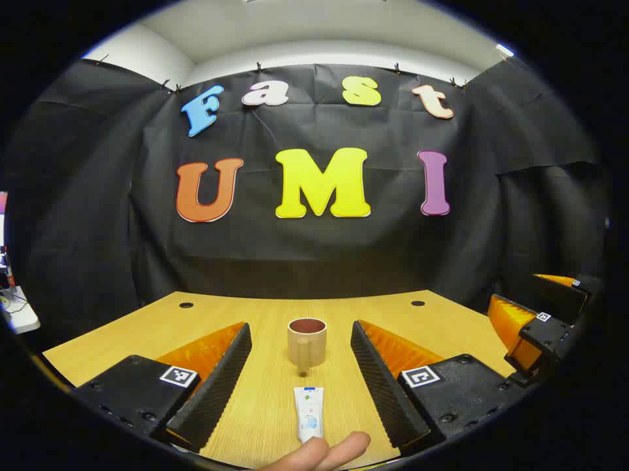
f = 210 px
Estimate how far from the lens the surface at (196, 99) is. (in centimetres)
roughly 68.5 cm
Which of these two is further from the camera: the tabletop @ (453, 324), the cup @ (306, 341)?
the tabletop
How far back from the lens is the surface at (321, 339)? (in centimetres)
roughly 32.2 cm
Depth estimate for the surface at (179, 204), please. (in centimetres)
roughly 68.2 cm
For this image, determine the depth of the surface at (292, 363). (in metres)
roughly 0.332 m
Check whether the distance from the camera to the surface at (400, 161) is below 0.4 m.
no
